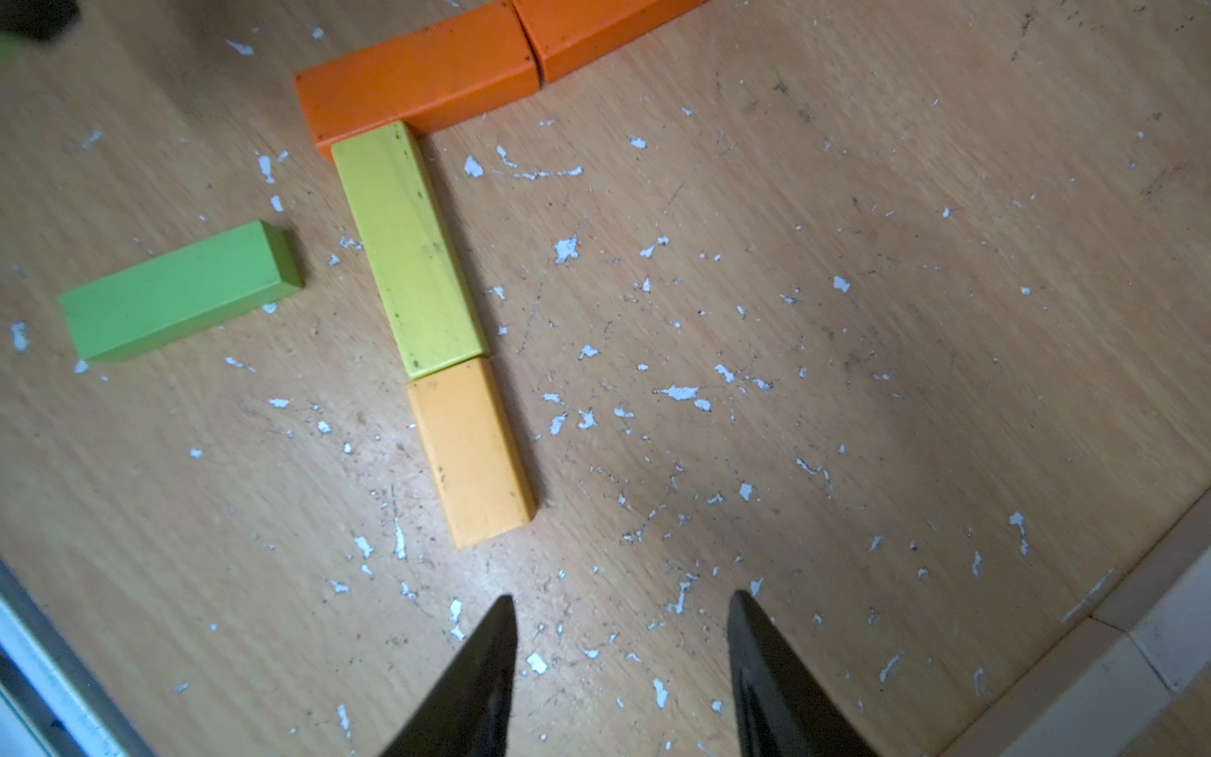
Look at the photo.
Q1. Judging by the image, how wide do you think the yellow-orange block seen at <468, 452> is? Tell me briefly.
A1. About 31mm across.

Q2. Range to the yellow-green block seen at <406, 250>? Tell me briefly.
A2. Around 160mm.

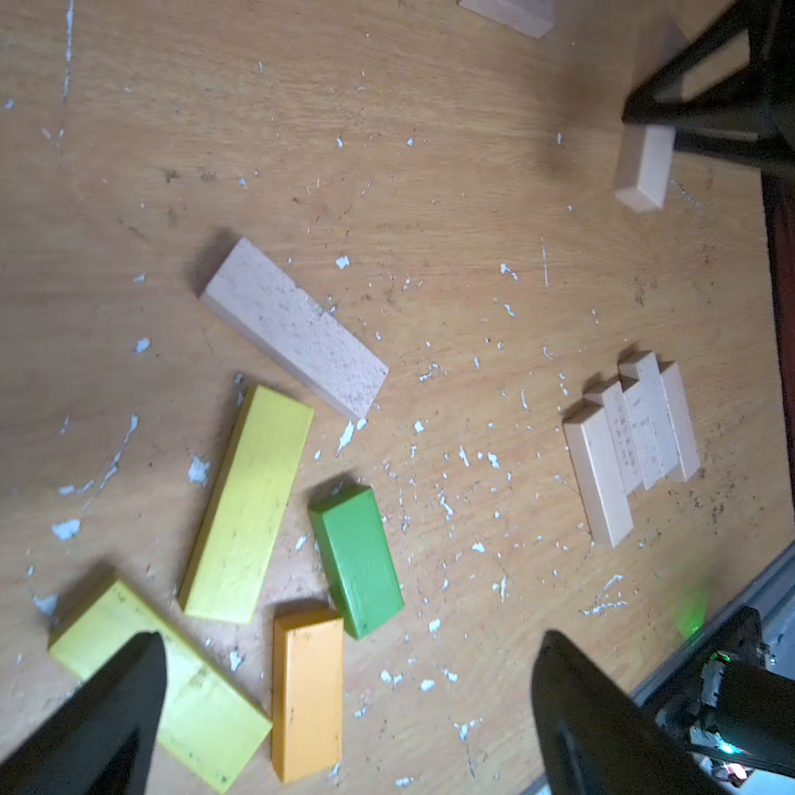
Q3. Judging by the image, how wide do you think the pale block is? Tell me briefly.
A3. About 32mm across.

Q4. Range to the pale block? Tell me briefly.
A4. Around 197mm.

